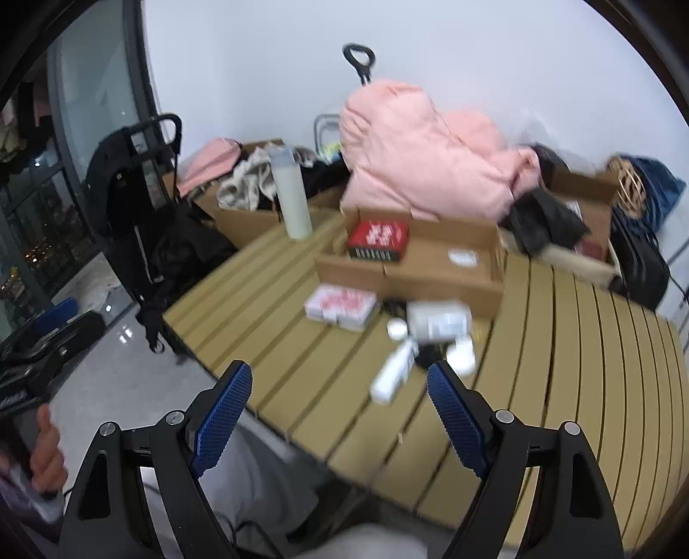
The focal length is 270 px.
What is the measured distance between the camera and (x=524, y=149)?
17.22 inches

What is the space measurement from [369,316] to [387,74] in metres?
0.973

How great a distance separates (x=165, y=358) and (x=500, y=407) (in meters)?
1.283

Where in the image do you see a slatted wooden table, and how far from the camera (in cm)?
(560, 344), 30.9 cm

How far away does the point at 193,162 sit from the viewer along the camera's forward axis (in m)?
1.231

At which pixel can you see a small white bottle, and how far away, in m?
(393, 373), 0.310 m

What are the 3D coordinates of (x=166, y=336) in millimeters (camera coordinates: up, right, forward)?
(-162, -621, 792)

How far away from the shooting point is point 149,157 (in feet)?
2.186

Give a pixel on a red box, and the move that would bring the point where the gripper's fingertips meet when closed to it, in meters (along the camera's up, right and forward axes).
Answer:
[378,240], offset (0.138, 0.075, 0.390)

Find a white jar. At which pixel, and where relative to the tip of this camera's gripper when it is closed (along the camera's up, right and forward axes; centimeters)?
(439,320), offset (-0.1, 12.5, 19.3)

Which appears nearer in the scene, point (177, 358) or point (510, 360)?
point (510, 360)

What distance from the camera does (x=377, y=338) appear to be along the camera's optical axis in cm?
38.6

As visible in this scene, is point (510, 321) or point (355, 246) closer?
point (510, 321)

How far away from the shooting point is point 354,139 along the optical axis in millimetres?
704

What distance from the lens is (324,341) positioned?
15.55 inches

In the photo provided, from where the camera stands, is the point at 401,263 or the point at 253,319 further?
the point at 401,263

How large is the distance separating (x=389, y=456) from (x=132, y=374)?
130.8cm

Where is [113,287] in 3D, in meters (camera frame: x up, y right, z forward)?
(0.029, -1.746, 1.493)

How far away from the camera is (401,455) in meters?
0.253

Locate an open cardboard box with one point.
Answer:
[409, 271]

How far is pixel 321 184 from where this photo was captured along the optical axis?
81.1cm

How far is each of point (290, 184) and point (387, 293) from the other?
0.319 metres

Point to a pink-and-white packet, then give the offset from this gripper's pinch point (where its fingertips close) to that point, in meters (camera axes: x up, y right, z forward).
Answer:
[339, 305], offset (0.015, -0.002, 0.293)
